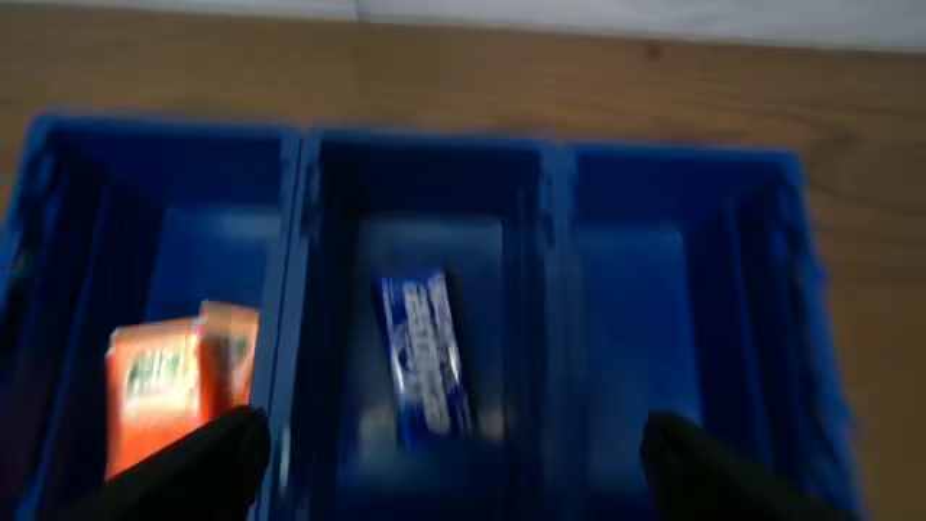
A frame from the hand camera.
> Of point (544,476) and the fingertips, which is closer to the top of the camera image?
the fingertips
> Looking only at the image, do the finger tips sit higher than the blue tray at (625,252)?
no
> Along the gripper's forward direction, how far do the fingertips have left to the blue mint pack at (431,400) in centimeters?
around 9 centimeters
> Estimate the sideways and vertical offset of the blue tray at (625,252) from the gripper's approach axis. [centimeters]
right 9 centimeters, down 4 centimeters
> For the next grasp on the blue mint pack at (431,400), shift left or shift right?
left
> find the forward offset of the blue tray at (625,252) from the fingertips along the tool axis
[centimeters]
around 16 centimeters
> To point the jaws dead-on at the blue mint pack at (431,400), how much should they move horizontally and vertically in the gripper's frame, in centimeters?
left 2 centimeters, down 9 centimeters
